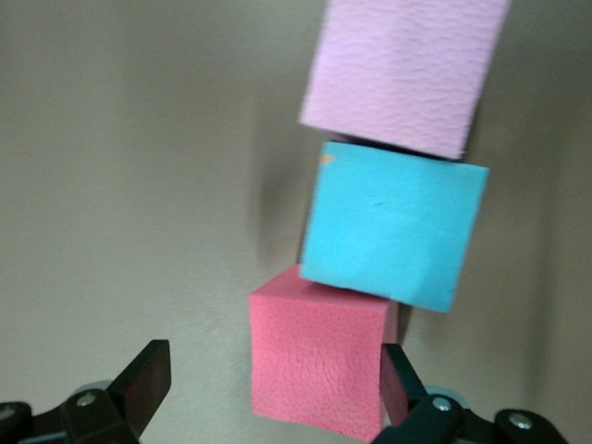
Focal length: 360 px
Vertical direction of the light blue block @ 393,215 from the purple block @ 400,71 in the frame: down
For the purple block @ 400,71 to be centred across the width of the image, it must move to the left.
